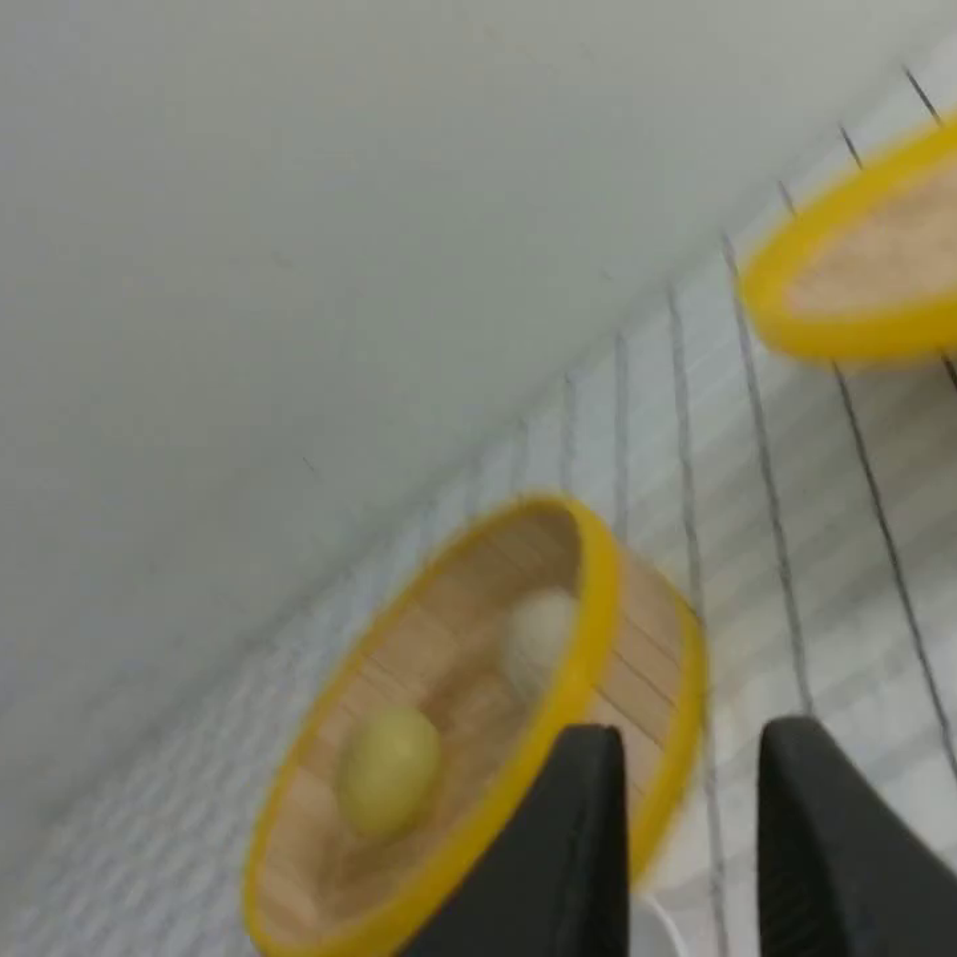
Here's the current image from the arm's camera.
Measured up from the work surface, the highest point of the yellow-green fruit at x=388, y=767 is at 5.4 centimetres.
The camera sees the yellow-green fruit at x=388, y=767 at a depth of 52.9 centimetres.
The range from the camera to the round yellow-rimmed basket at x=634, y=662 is 45.9 centimetres.
